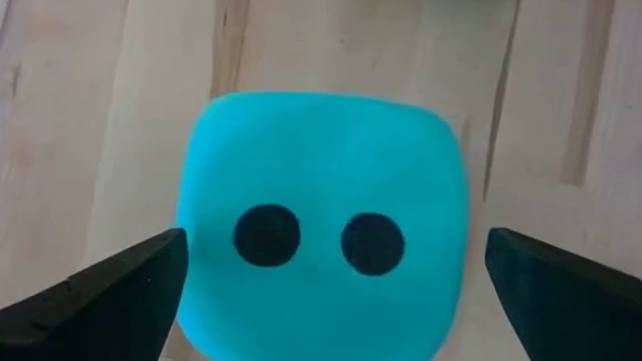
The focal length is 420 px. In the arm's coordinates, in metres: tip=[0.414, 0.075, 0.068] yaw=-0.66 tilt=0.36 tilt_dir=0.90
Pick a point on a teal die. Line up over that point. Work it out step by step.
Teal die: pixel (321, 218)
Where the gripper would land: (338, 239)
Gap right in the picture ≈ -0.005 m
Gap up in the picture ≈ 0.006 m
Picture right, in the arm's axes = (cos(yaw), sin(yaw)) = (cos(-0.66), sin(-0.66)) = (0.790, -0.613)
Picture up, in the arm's axes = (-sin(yaw), cos(yaw)) = (0.613, 0.790)
Move = gap right * picture right + gap up * picture up = -0.005 * (0.790, -0.613) + 0.006 * (0.613, 0.790) = (0.000, 0.008) m
Goal = tip + move = (0.414, 0.075) + (0.000, 0.008) = (0.414, 0.083) m
Length of the move = sqrt(0.000^2 + 0.008^2) = 0.008 m
Lined up before moving (within 0.02 m)? 0.008 < 0.02, so yes
